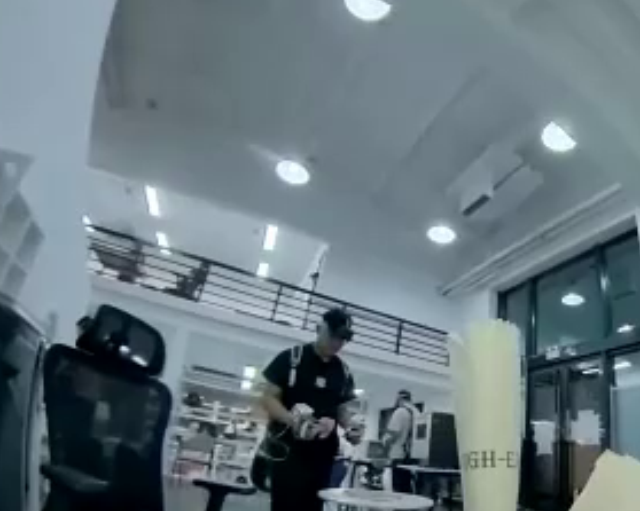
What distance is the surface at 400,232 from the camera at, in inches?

277.2 inches

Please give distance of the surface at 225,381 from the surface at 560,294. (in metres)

5.749 metres

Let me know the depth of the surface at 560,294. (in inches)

189.3 inches

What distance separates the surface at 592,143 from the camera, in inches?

53.7 inches

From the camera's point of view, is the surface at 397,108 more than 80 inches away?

Yes

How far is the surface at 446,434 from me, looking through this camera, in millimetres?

2374 millimetres

